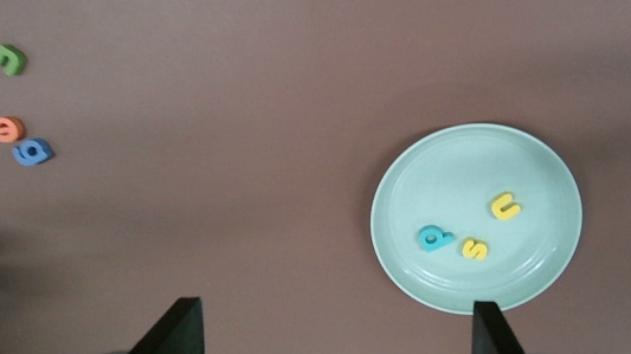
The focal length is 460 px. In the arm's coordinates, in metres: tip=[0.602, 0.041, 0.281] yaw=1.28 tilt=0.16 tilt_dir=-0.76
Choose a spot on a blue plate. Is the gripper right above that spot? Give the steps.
Blue plate: at (444, 182)
Spot straight below the gripper: (378, 131)
Error right in the picture ≈ 0.063 m
Error up in the picture ≈ -0.051 m
Picture right, in the arm's axes = (cos(yaw), sin(yaw)) = (cos(1.28), sin(1.28)) = (0.287, 0.958)
Picture up, in the arm's axes = (-sin(yaw), cos(yaw)) = (-0.958, 0.287)
Move = error right × picture right + error up × picture up = 0.063 × (0.287, 0.958) + (-0.051) × (-0.958, 0.287) = (0.067, 0.046) m
Target = tip + move = (0.602, 0.041) + (0.067, 0.046) = (0.669, 0.087) m
Length of the move = √(0.067² + 0.046²) = 0.081 m
Lined up (within 0.02 m)? 0.081 ≥ 0.02, so no
